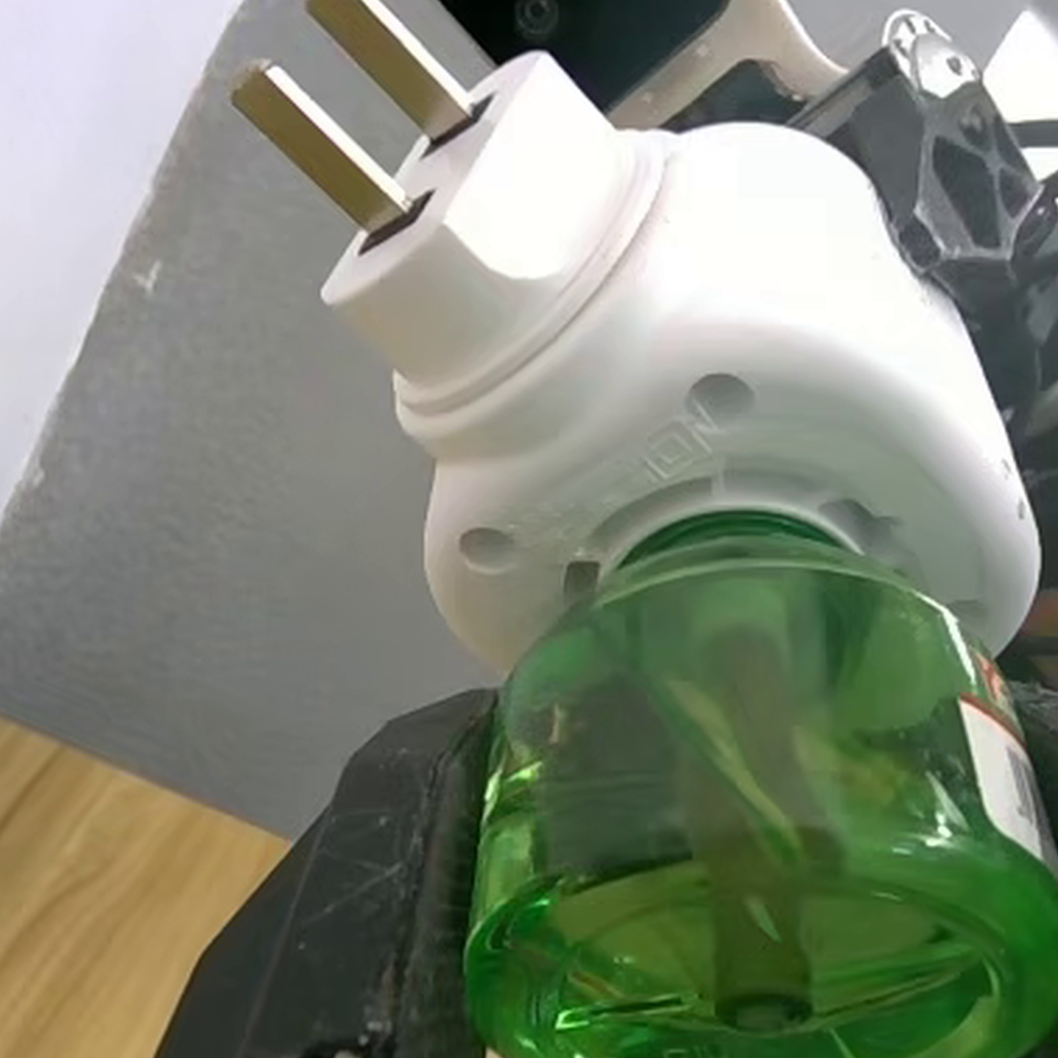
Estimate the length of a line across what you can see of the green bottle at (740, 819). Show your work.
Real size ≈ 3.6 cm
Opposite edges: (484, 819), (1042, 819)
Size in the image = 1042 - 484 = 558 px
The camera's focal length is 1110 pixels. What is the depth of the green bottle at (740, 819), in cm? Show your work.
Depth = focal length × real size / size in the image = 1110 × 3.6 / 558 = 7.2 cm
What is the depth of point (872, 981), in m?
0.08
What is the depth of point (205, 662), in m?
0.68
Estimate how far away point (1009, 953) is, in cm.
6.8
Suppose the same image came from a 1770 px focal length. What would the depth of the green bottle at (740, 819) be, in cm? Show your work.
Depth = focal length × real size / size in the image = 1770 × 3.6 / 558 = 11.4 cm
